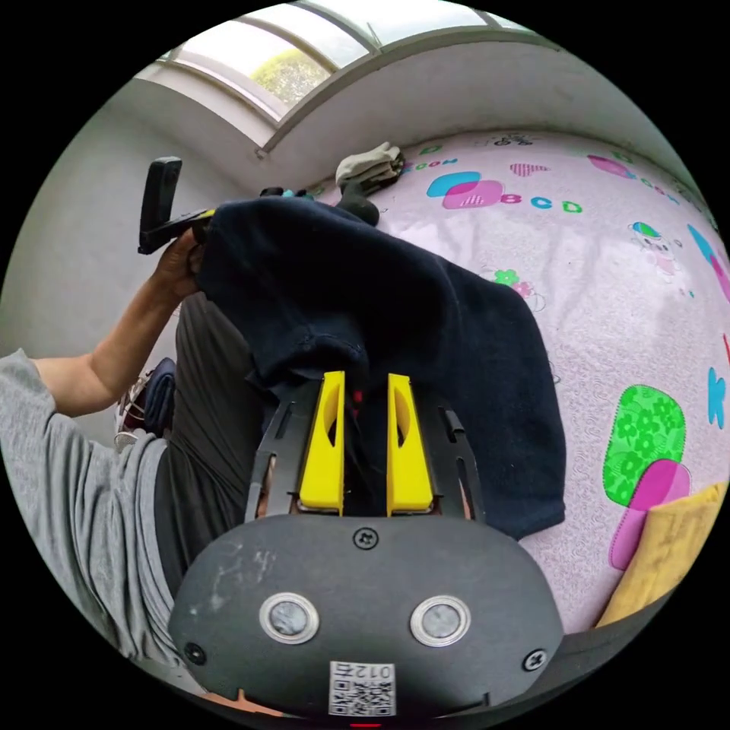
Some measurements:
(1) Find the distance between point (284,484) and the camera. Answer in a sentence.
Solution: It's roughly 0.061 m from the lens.
(2) Estimate how far from the lens point (395,212) is. Answer in a sentence.
Solution: I'd say 0.492 m.
(3) Depth estimate for point (312,192), please. Tell me briefly.
Solution: Looks like 1.059 m.
